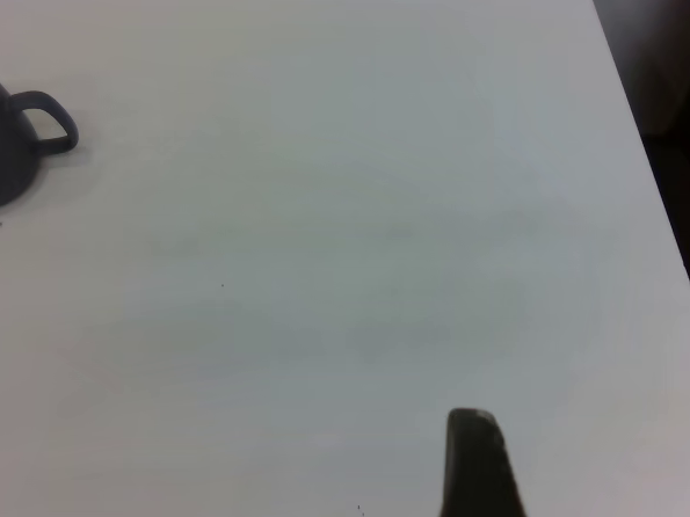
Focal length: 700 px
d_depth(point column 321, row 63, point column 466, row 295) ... 0.116m
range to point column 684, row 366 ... 0.490m
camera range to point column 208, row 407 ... 0.480m
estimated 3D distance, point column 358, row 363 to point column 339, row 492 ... 0.088m
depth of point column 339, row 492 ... 0.452m
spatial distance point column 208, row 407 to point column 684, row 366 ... 0.327m
